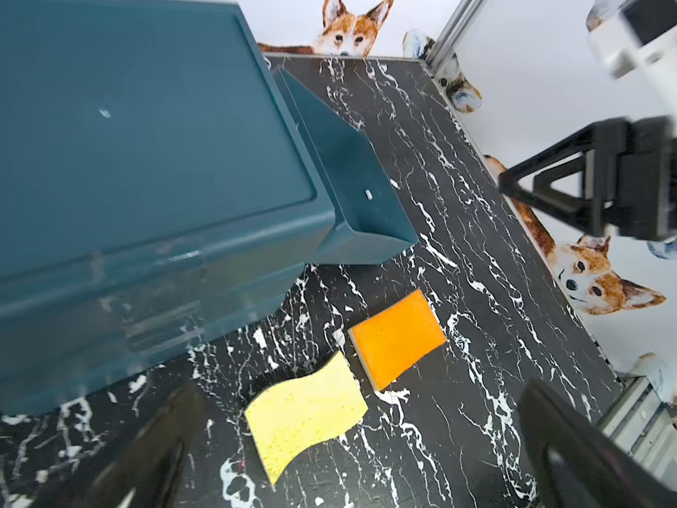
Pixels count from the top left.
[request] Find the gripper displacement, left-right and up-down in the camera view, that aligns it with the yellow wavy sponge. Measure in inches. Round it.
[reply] 2 inches left, 9 inches down
